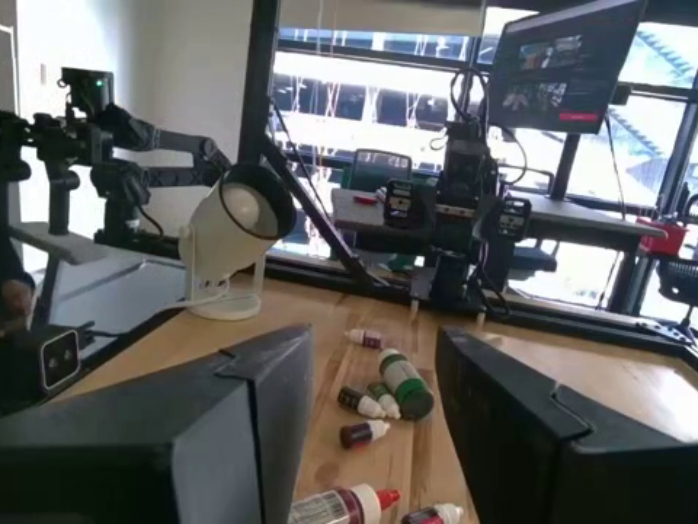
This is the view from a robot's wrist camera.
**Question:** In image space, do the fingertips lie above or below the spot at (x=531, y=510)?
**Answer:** In the camera image, the fingertips are above the spot at (x=531, y=510).

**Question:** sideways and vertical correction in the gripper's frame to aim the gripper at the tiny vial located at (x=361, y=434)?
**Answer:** In the gripper frame, pointing the fingers straight at the tiny vial located at (x=361, y=434) calls for a shift of 1.0 cm to the right and 22.6 cm down.

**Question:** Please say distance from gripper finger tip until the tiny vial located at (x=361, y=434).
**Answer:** The fingertips are 32.4 cm from the tiny vial located at (x=361, y=434).

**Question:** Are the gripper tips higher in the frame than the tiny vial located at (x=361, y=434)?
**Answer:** Yes.

